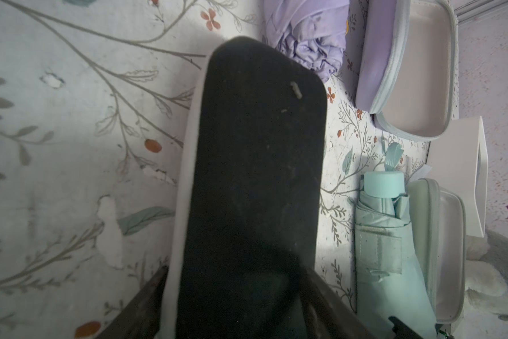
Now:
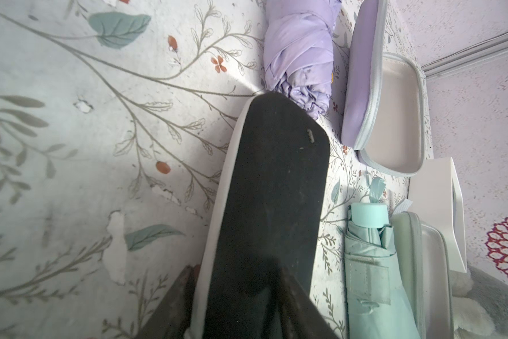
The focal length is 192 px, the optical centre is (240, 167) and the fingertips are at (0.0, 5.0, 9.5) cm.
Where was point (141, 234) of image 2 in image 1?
[136, 218]
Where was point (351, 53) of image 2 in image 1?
out of view
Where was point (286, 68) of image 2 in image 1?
[290, 18]
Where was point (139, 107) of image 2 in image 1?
[118, 78]
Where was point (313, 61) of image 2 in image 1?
[324, 5]
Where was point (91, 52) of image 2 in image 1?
[52, 13]
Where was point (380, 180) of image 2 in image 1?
[398, 146]
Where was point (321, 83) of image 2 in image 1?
[333, 33]
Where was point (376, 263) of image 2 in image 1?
[389, 234]
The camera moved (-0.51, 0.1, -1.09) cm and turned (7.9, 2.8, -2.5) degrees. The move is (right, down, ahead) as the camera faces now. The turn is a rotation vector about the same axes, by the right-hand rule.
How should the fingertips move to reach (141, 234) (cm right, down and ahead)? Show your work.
Match in image 1: (136, 218)
Lens distortion: small
Corrected for the turn = (136, 218) rotated by (-7.9, -2.8, 2.5) degrees = (115, 244)
Parallax in x = 115 − 141 = -26 px
Pixels from centre = 115 − 240 = -125 px
Depth = (focal length × move right − pixels from centre × move ahead) ÷ parallax = (192 × (-0.51) − (-125) × (-1.09)) ÷ (-26) = (-97.92 − 136.25) ÷ (-26) = -234.17 ÷ (-26) = 9.0 cm
Right of the camera ≈ -4.6 cm
Down from the camera ≈ 2.9 cm
Offset = (right, down, depth) − fingertips = (-4.6, 2.9, 9.0) − (0.0, 5.0, 9.5) = (-4.6, -2.1, -0.5) cm
Between the fingers? no
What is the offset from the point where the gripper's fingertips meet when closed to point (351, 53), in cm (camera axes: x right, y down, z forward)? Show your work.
Match in image 1: out of view, so can't triangulate
Depth by eye ≈ 22.7 cm
Right of the camera ≈ 13.3 cm
Down from the camera ≈ -12.6 cm
Offset = (right, down, depth) − fingertips = (13.3, -12.6, 22.7) − (0.0, 5.0, 9.5) = (13.3, -17.6, 13.2) cm
Between the fingers? no
